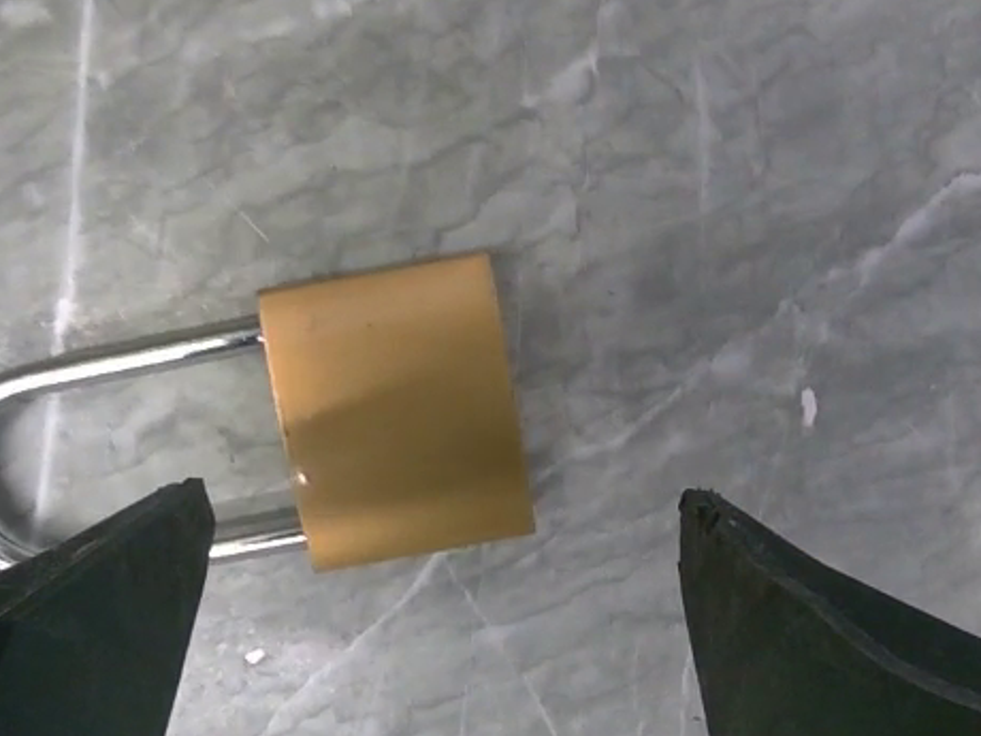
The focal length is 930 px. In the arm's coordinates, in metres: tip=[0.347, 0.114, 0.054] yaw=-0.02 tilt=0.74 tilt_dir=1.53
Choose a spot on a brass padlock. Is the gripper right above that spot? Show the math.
Brass padlock: pixel (393, 410)
Going straight down, the gripper lands at: (440, 466)
Error right in the image ≈ -0.009 m
Error up in the image ≈ 0.011 m
Image right, in the arm's axes = (cos(yaw), sin(yaw)) = (cos(-0.02), sin(-0.02)) = (1.000, -0.020)
Image up, in the arm's axes = (-sin(yaw), cos(yaw)) = (0.020, 1.000)
Move = error right * image right + error up * image up = -0.009 * (1.000, -0.020) + 0.011 * (0.020, 1.000) = (-0.009, 0.011) m
New position = tip + move = (0.347, 0.114) + (-0.009, 0.011) = (0.338, 0.125) m
Distance to move = sqrt((-0.009)^2 + 0.011^2) = 0.014 m
Lined up (within 0.02 m)? 0.014 < 0.02, so yes
